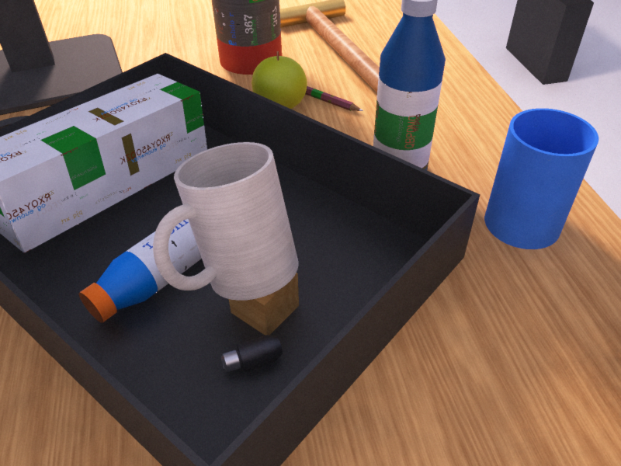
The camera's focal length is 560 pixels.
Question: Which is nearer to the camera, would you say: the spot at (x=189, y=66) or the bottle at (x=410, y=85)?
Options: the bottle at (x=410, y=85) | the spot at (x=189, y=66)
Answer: the bottle at (x=410, y=85)

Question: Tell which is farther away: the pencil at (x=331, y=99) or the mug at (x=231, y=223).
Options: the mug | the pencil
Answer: the pencil

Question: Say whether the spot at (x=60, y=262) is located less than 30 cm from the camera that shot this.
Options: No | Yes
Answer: No

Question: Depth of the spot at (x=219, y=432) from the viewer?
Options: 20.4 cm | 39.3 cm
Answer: 39.3 cm

